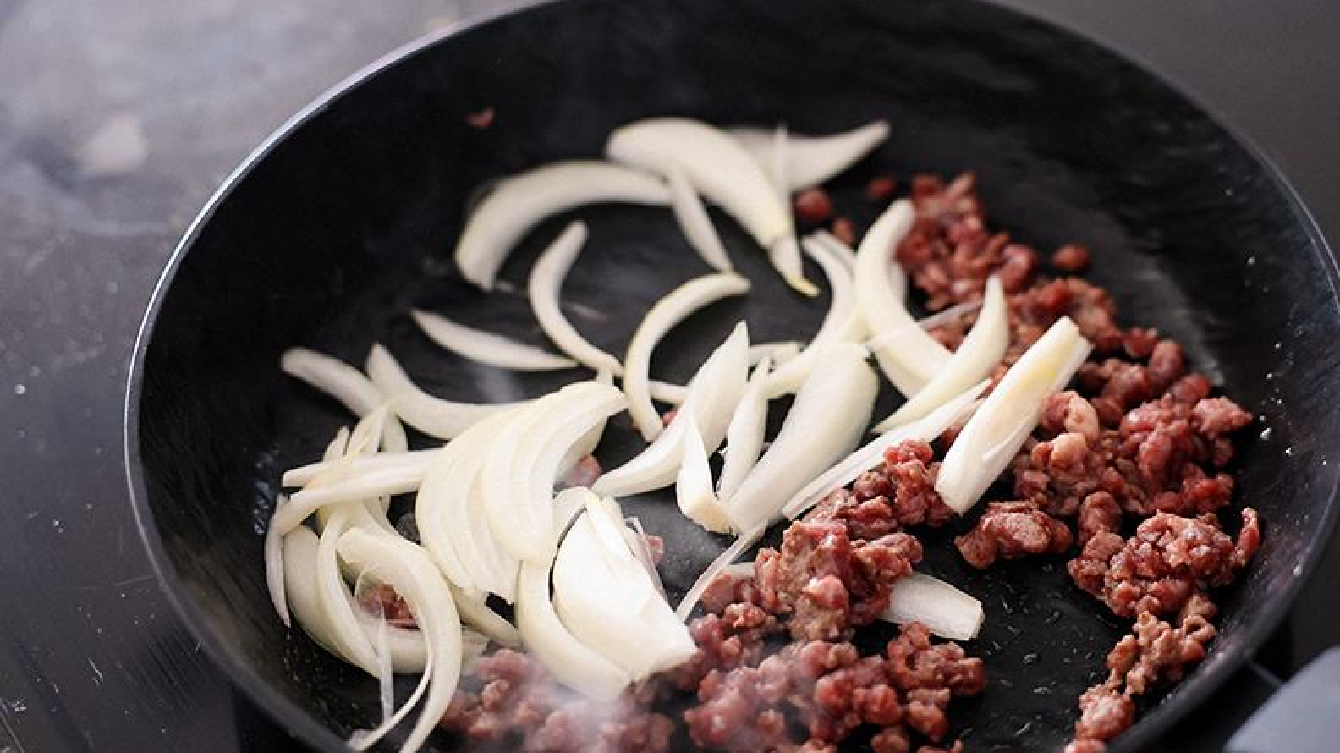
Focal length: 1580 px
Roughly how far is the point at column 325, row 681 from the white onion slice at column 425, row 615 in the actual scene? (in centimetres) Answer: roughly 2.8 cm
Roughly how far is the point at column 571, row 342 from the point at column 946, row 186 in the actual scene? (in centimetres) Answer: roughly 12.5 cm
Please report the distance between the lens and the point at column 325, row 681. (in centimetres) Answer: roughly 36.2 cm
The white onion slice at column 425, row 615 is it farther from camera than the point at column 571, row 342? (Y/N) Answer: N
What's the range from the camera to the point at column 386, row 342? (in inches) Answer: roughly 17.2 in
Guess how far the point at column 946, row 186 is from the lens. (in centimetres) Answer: roughly 47.0 cm
